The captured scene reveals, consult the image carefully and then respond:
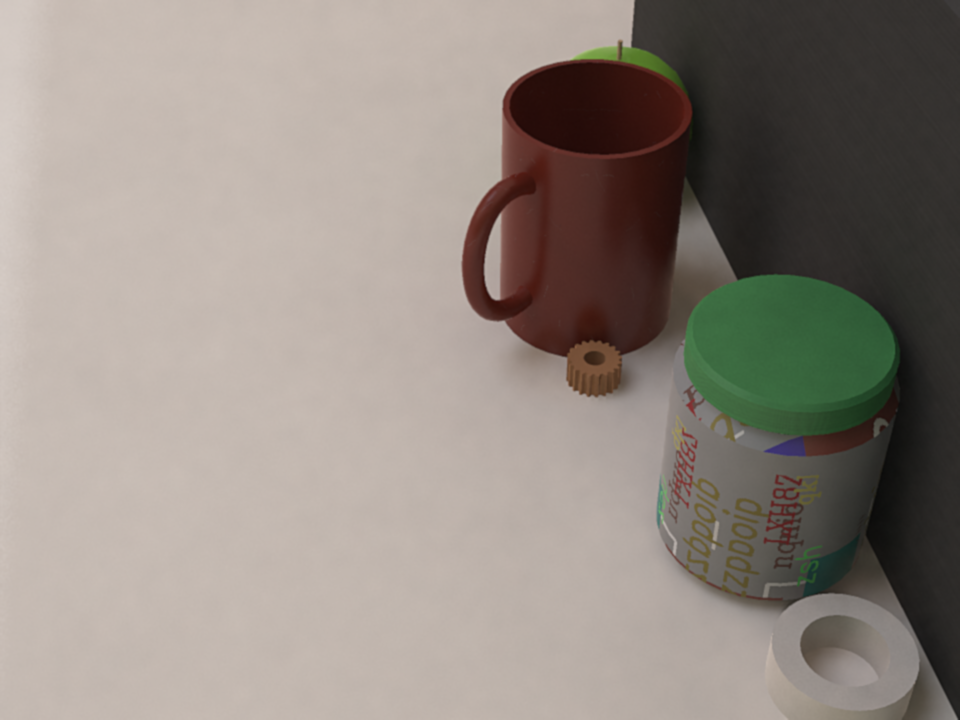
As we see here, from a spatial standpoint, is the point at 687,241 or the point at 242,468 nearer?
the point at 242,468

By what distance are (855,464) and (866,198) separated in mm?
105

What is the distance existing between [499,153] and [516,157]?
18.1 centimetres

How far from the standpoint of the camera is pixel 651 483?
2.032 feet

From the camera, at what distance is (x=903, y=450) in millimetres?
551

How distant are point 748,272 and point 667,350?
6.0cm

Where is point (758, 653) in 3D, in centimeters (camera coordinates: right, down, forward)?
(10.5, 11.0, 55.3)

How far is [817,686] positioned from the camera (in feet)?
1.701

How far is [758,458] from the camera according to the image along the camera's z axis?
51.8 cm

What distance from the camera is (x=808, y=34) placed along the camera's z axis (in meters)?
0.596

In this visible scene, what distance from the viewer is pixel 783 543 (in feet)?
1.781

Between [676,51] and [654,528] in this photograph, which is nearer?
[654,528]

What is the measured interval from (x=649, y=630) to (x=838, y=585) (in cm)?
7.9

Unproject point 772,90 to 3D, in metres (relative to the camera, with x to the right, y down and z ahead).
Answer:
(0.128, -0.118, 0.645)

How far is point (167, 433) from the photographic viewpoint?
2.106 ft

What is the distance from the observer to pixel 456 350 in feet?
2.244

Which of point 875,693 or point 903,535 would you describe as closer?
point 875,693
